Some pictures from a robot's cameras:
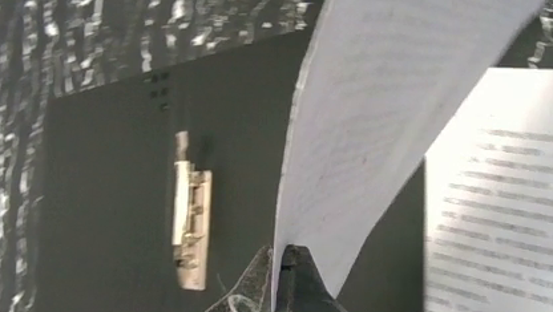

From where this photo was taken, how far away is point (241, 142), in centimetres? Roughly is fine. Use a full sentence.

Along the camera's viewing axis, point (241, 142) is 47 centimetres out.

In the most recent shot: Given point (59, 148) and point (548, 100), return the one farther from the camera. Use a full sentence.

Of the pair point (59, 148) and point (548, 100), the one farther out is point (59, 148).

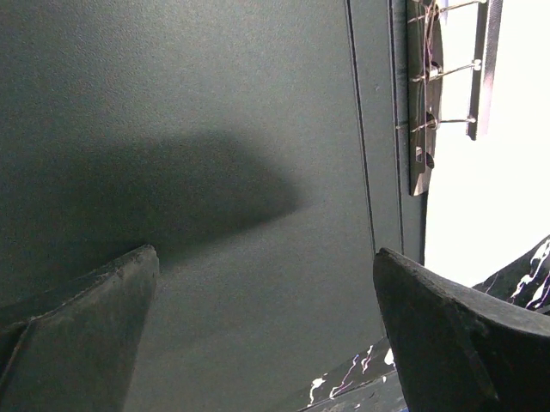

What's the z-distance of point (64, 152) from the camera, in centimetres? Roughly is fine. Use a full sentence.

Point (64, 152) lies at roughly 12 centimetres from the camera.

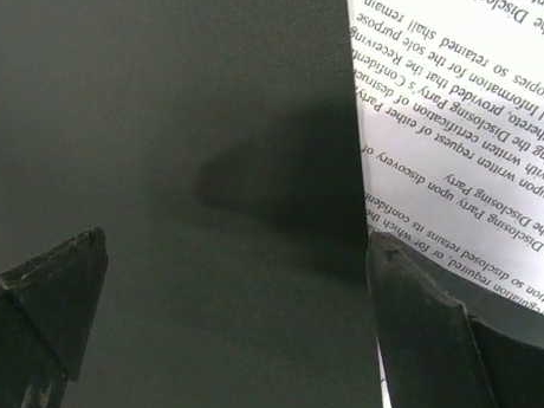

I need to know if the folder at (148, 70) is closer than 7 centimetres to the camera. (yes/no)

No

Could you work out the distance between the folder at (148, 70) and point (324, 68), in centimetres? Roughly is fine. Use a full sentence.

From the folder at (148, 70) to point (324, 68) it is 5 centimetres.

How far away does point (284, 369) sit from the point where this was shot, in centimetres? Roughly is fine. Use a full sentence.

The range from the camera to point (284, 369) is 19 centimetres.

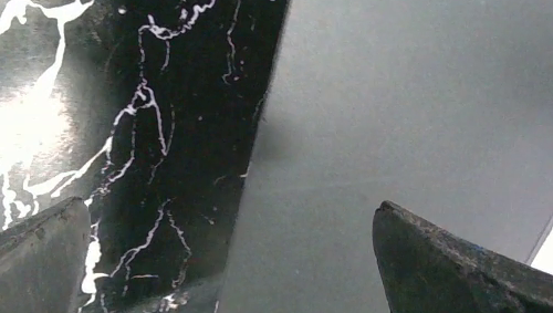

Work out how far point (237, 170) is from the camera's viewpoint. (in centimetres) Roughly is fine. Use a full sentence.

The range from the camera to point (237, 170) is 28 centimetres.

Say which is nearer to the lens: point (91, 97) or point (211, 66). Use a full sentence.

Point (91, 97) and point (211, 66) differ in depth, and the closer of them is point (91, 97).

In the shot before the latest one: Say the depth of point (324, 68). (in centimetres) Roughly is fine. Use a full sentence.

From where the picture was taken, point (324, 68) is about 13 centimetres away.

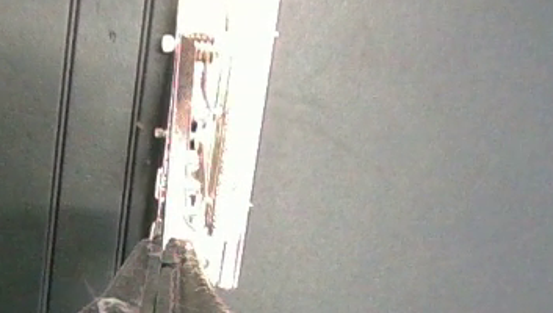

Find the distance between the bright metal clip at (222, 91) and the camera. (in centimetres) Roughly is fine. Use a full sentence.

The camera is separated from the bright metal clip at (222, 91) by 19 centimetres.

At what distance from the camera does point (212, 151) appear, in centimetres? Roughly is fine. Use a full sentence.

From the lens, point (212, 151) is about 19 centimetres away.

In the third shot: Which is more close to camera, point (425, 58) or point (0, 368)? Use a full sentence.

Of the two, point (425, 58) and point (0, 368), the one nearest the camera is point (0, 368).

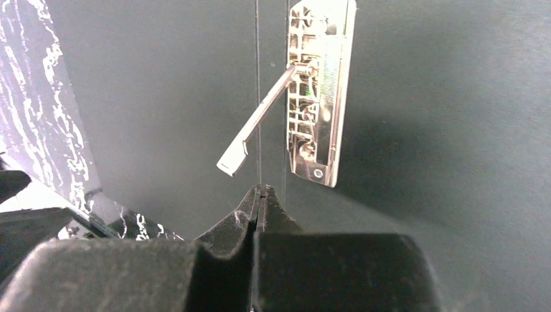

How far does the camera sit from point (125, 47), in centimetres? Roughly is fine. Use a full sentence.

The distance from the camera to point (125, 47) comes out to 22 centimetres.

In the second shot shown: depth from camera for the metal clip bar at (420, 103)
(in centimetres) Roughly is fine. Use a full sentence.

Along the camera's viewing axis, the metal clip bar at (420, 103) is 17 centimetres out.

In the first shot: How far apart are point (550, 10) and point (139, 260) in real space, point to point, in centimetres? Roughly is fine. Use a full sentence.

A string stretched from point (550, 10) to point (139, 260) would measure 40 centimetres.

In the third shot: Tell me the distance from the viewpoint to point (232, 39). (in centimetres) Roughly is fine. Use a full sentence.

Point (232, 39) lies at roughly 14 centimetres from the camera.

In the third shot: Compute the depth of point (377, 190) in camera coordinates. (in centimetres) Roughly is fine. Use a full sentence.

The distance from the camera to point (377, 190) is 14 centimetres.

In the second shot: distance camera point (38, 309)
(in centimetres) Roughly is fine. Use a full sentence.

The camera depth at point (38, 309) is 8 centimetres.

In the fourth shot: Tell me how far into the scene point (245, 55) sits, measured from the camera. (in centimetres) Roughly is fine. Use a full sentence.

The z-distance from the camera to point (245, 55) is 25 centimetres.

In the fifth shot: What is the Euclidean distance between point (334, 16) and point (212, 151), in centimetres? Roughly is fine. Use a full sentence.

distance from point (334, 16) to point (212, 151) is roughly 5 centimetres

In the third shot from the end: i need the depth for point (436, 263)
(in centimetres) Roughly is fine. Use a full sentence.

The z-distance from the camera to point (436, 263) is 10 centimetres.

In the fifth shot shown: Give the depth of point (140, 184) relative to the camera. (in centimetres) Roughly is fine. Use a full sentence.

Point (140, 184) lies at roughly 19 centimetres from the camera.

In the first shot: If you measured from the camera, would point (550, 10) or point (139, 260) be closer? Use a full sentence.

Between point (550, 10) and point (139, 260), the one more in the foreground is point (550, 10).

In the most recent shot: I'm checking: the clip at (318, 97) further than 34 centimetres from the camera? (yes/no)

No

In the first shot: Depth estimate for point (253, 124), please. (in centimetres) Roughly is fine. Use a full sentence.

Point (253, 124) lies at roughly 46 centimetres from the camera.

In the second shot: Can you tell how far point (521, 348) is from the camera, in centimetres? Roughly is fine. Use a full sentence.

Seen from the camera, point (521, 348) lies at a depth of 6 centimetres.

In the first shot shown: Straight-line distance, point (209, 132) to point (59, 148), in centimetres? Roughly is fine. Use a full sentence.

Point (209, 132) and point (59, 148) are 25 centimetres apart.

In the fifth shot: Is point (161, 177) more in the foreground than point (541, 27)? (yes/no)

Yes

